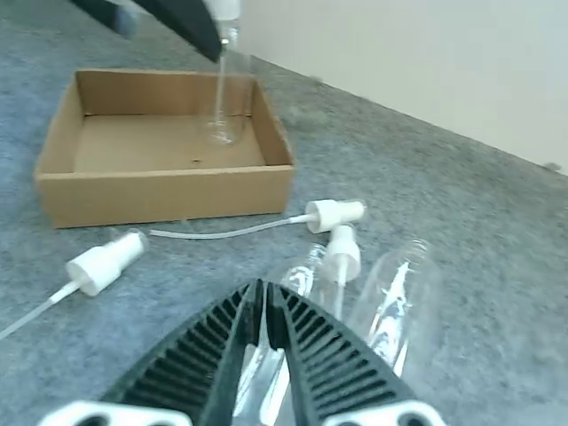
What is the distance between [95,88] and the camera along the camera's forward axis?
1.105ft

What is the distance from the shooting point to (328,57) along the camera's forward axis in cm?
45.4

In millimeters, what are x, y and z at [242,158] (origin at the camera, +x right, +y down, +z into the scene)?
(-43, -46, 335)

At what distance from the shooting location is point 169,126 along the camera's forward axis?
1.166 ft

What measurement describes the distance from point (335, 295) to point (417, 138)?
22.6 cm

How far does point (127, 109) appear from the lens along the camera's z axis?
356 mm

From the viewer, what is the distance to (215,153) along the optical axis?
1.100ft

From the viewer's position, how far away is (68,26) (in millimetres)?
498

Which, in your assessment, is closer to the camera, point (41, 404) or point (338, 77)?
point (41, 404)

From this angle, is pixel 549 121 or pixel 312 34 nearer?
pixel 549 121

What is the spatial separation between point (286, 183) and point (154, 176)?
8.4cm

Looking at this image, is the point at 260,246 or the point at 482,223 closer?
the point at 260,246

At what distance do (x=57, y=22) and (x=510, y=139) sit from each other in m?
0.549

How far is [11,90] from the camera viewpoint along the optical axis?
371 millimetres

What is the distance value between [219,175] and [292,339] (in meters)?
0.168

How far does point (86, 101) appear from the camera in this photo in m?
0.342

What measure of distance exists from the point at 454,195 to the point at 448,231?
0.049 m

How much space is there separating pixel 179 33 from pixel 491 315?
0.242 metres

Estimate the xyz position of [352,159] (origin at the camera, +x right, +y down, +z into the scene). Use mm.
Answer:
(53, -49, 359)

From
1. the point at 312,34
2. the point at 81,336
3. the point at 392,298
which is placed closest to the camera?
the point at 81,336

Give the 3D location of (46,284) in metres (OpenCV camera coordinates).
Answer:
(-0.138, 0.039, 0.224)

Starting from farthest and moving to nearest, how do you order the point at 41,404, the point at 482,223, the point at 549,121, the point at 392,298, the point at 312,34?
the point at 312,34 > the point at 549,121 > the point at 482,223 > the point at 392,298 > the point at 41,404

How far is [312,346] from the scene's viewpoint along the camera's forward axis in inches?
3.79
